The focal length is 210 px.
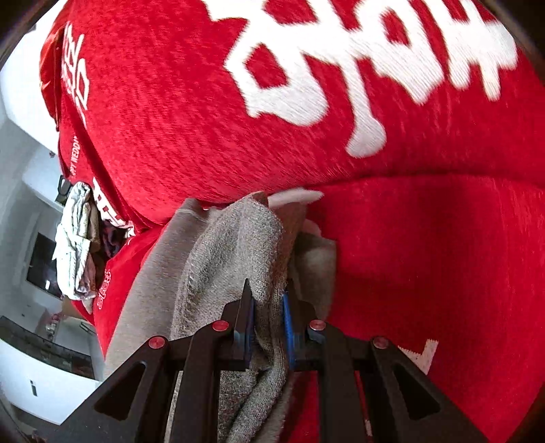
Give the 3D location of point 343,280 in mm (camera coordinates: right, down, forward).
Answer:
(54, 34, 140)

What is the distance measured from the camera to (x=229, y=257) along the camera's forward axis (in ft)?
0.454

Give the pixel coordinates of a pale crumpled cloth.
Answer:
[75,245]

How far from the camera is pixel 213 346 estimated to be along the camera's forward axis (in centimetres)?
6.5

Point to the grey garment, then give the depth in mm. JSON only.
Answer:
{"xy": [218, 252], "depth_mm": 139}

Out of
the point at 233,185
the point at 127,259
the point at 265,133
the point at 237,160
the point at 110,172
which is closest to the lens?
the point at 265,133

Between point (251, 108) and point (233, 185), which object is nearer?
point (251, 108)

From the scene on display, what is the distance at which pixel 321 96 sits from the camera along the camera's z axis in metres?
0.097

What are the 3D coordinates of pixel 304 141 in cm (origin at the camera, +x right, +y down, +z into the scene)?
(2.6, -6.3, 13.3)

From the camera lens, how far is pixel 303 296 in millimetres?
134

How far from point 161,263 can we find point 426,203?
0.248m

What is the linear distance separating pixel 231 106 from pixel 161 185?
182 mm

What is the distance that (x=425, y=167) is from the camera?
0.399 feet

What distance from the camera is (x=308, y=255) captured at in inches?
5.79

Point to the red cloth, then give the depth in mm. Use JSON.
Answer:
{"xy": [426, 259], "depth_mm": 108}

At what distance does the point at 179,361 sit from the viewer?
2.53 inches

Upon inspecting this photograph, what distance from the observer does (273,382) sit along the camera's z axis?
92 millimetres

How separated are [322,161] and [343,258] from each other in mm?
75

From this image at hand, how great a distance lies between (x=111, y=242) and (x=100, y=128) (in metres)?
0.637

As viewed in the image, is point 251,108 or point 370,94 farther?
point 251,108
